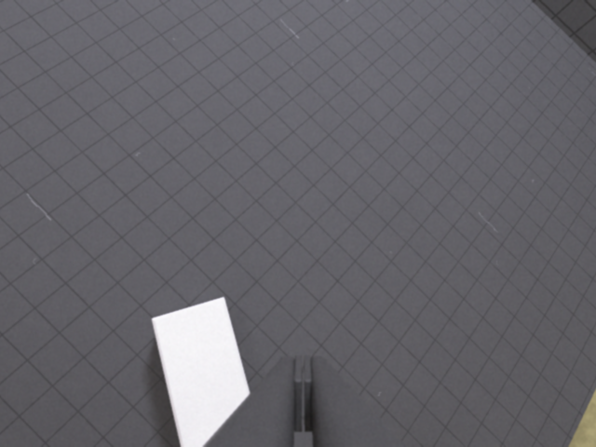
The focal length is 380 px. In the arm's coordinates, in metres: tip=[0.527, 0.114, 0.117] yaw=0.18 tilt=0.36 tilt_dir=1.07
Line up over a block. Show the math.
Block: at (200, 369)
Spot straight below the gripper: (265, 358)
Gap right in the image ≈ -0.037 m
Gap up in the image ≈ -0.002 m
Image right, in the arm's axes = (cos(yaw), sin(yaw)) = (cos(0.18), sin(0.18)) = (0.984, 0.179)
Image up, in the arm's axes = (-sin(yaw), cos(yaw)) = (-0.179, 0.984)
Move = gap right × image right + gap up × image up = -0.037 × (0.984, 0.179) + (-0.002) × (-0.179, 0.984) = (-0.036, -0.009) m
Target = tip + move = (0.527, 0.114) + (-0.036, -0.009) = (0.491, 0.105) m
Length of the move = √((-0.036)² + (-0.009)²) = 0.037 m
Lined up before the move (within 0.02 m)? 0.037 ≥ 0.02, so no
